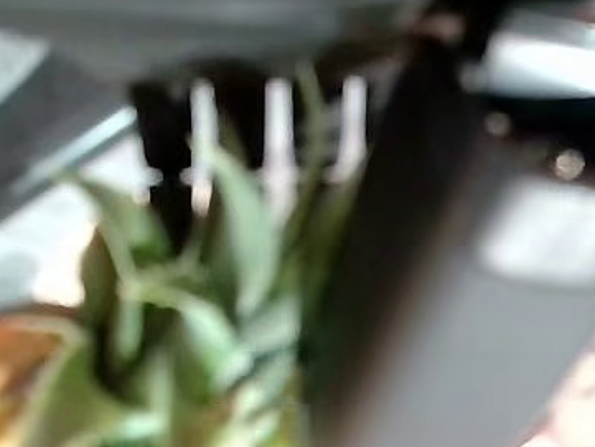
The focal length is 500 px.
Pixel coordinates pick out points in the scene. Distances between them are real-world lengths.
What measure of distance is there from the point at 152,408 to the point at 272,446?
2.7 cm

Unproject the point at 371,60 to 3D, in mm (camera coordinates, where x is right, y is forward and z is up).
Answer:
(11, 77, 25)

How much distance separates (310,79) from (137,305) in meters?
0.056

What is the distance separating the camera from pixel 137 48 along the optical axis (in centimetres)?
6.7

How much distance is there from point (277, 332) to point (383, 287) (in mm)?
41

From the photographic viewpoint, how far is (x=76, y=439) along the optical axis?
9.2 cm

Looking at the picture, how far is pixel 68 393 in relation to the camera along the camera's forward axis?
0.093 m

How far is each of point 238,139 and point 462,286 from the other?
0.192ft

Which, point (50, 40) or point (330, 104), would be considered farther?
point (330, 104)

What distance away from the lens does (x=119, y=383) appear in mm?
100

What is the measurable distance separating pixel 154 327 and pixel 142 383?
1.1 cm

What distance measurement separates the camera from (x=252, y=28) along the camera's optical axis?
0.202 feet

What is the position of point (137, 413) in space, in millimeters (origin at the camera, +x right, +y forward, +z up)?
(-32, 98, -38)

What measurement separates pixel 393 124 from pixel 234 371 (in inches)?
2.42

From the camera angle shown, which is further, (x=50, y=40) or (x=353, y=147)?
(x=353, y=147)

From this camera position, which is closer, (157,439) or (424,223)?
(424,223)

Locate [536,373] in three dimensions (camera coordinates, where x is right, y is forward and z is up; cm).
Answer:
(3.1, 6.6, -2.0)

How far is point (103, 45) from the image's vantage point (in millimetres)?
64

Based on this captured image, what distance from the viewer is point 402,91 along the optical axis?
68 millimetres

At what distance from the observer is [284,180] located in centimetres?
10.4

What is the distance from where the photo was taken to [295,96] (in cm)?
10.0
